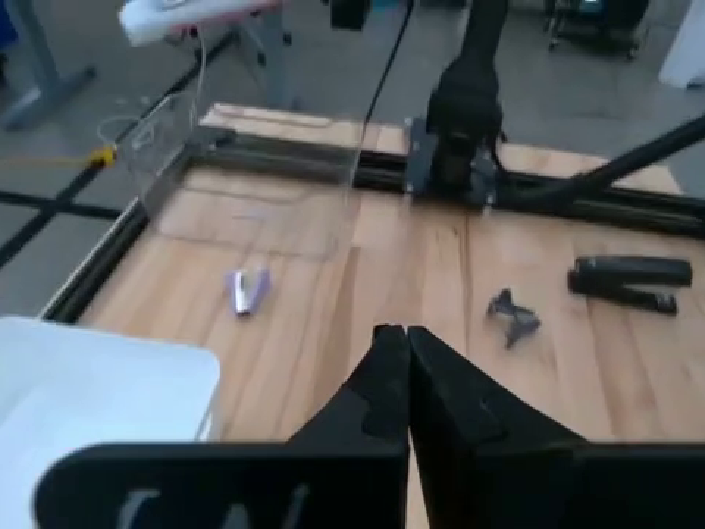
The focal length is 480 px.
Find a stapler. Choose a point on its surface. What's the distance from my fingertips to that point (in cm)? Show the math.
Where the fingertips would meet: pixel (409, 352), depth ≈ 11.0 cm
Stapler: pixel (604, 276), depth ≈ 52.5 cm
Ahead = object depth - fingertip depth = 52.5 - 11.0 = 41.5 cm
Right of the fingertips ≈ 25.5 cm
Down from the fingertips ≈ -1.0 cm
Total distance = sqrt(ahead^2 + right^2 + down^2) = sqrt(41.5^2 + 25.5^2 + (-1.0)^2) = 48.7 cm
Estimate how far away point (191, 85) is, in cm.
272.2
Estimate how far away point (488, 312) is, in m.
0.515
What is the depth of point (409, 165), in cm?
66.6
